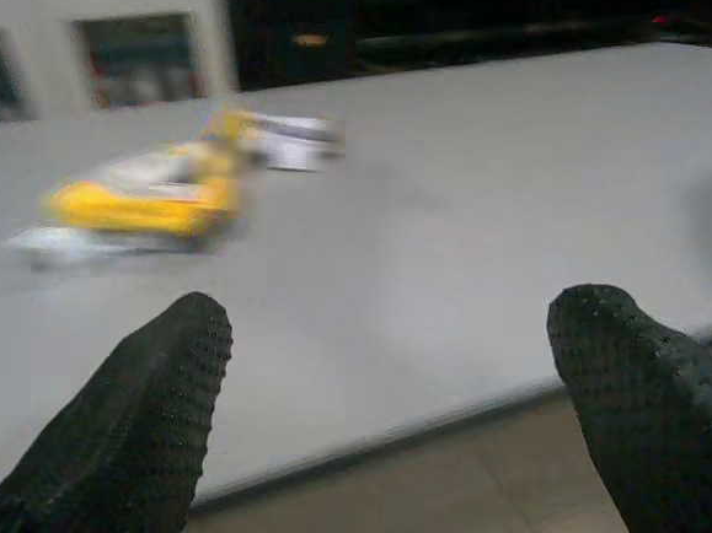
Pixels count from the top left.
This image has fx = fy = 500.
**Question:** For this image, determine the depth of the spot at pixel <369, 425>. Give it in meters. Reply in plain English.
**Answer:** From where the picture was taken, the spot at pixel <369, 425> is about 0.235 m away.

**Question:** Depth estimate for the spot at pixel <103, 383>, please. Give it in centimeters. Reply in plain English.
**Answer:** The depth of the spot at pixel <103, 383> is 6.7 cm.

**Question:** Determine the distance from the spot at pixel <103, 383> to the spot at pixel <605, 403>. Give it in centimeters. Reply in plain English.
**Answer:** The vector from the spot at pixel <103, 383> to the spot at pixel <605, 403> has a length of 7.7 cm.

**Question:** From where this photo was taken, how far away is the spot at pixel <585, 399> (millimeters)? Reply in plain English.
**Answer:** From the viewpoint of this photo, the spot at pixel <585, 399> is 89 mm away.

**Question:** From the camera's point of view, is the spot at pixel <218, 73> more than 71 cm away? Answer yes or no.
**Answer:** Yes

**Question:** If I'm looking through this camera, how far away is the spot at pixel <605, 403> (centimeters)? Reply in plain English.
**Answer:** Looking through the camera, the spot at pixel <605, 403> is about 8.2 cm away.

